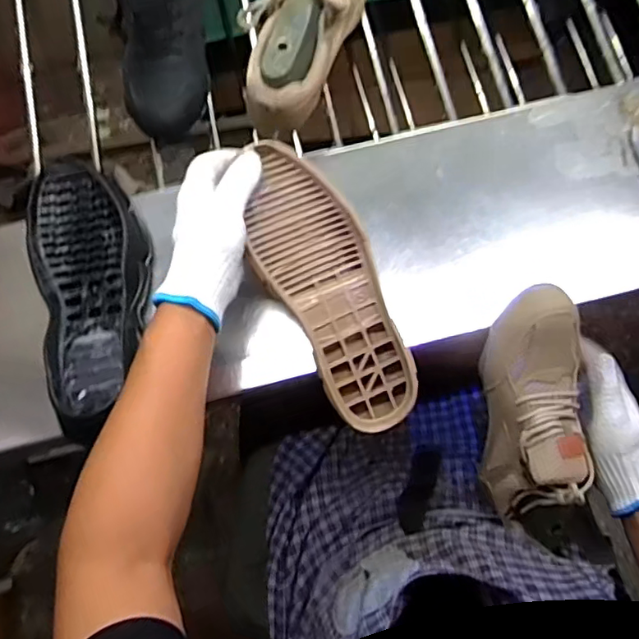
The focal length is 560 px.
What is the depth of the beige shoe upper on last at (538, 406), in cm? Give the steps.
Opposite edges: (526, 289), (562, 554)
Physical size ≈ 26.0 cm
Apparent size = √((562 - 526)² + (554 - 289)²) = 267 px
Depth = focal length × physical size / apparent size = 560 × 26.0 / 267 = 54.5 cm
